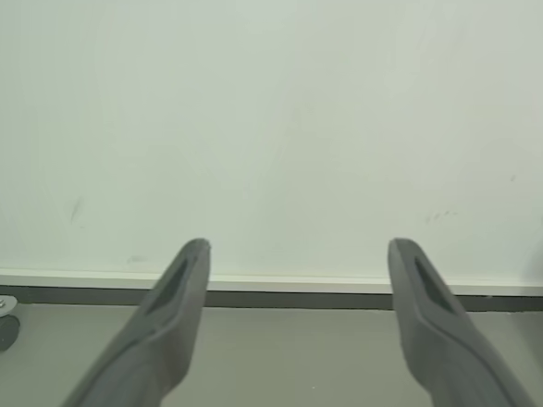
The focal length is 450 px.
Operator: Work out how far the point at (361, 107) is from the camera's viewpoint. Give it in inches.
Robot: 24.1 in
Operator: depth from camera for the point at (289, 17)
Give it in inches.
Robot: 22.0 in
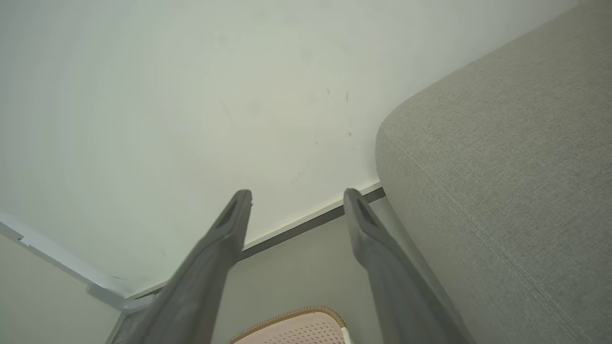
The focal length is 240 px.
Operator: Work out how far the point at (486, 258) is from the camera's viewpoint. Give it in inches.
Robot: 8.6 in
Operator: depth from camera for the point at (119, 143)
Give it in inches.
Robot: 22.8 in
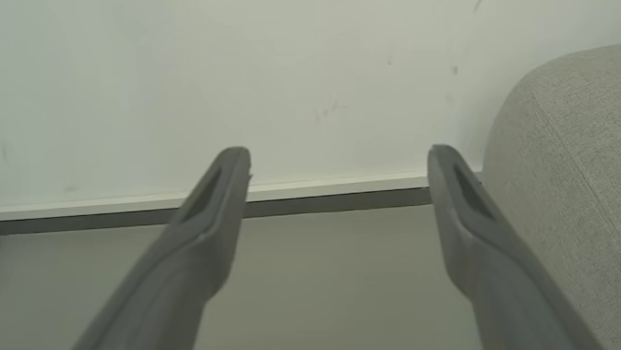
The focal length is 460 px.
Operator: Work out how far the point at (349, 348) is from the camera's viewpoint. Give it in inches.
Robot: 23.6 in
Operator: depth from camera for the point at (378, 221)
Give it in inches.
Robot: 29.7 in
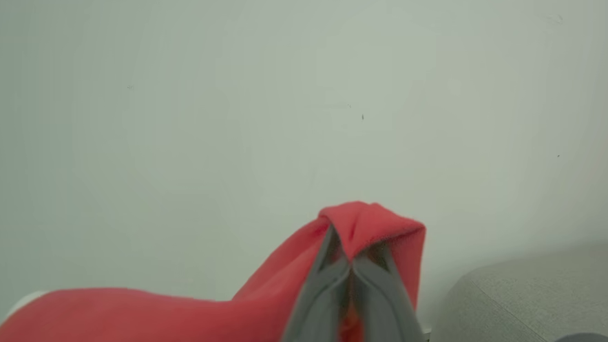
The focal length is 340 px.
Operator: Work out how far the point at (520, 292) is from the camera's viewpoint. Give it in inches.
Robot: 20.5 in
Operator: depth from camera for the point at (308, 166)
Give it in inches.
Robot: 23.7 in
